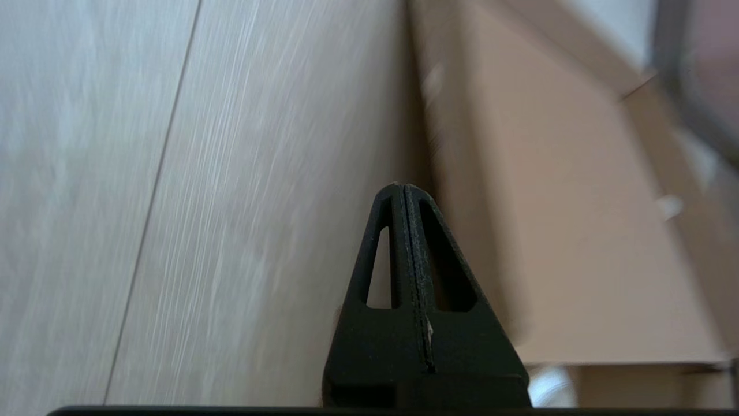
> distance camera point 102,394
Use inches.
It's 8 inches away.
